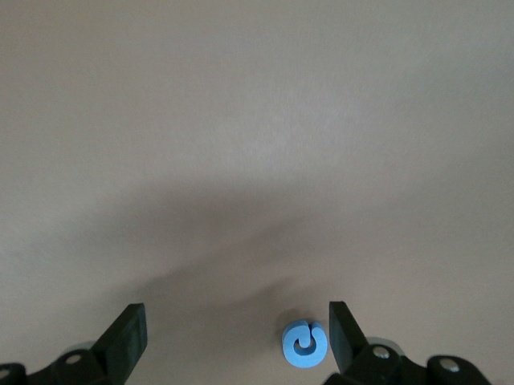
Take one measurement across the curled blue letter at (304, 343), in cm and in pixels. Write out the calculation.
Physical span ~ 3.2 cm
Opposite edges: (304, 321), (304, 367)
Apparent span = 367 - 321 = 46 px
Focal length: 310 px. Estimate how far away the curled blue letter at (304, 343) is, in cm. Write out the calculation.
Distance = focal length * physical span / apparent span = 310 * 3.2 / 46 = 21.6 cm
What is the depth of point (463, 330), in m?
0.22
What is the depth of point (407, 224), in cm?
21.6
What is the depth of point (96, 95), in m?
0.20
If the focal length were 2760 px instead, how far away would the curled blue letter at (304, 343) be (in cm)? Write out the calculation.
Distance = focal length * physical span / apparent span = 2760 * 3.2 / 46 = 192.0 cm
